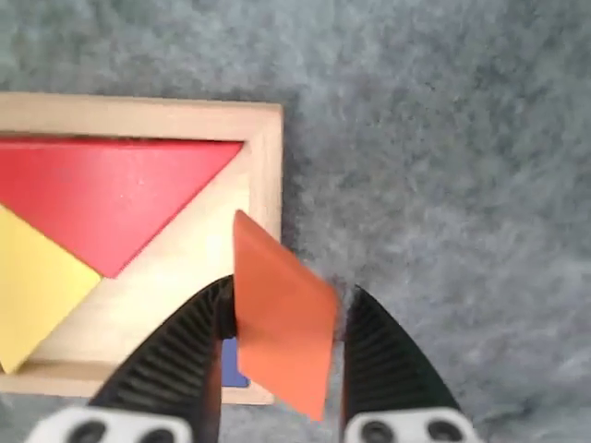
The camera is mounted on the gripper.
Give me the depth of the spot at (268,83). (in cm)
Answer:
Approximately 13.1 centimetres.
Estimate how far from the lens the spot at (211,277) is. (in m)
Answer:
That's 0.158 metres.
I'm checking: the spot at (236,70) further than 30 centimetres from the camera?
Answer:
no
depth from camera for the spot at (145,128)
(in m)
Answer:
Around 0.125 metres.
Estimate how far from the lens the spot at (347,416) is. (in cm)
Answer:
Depth: 8.3 centimetres.
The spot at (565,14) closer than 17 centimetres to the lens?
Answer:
yes
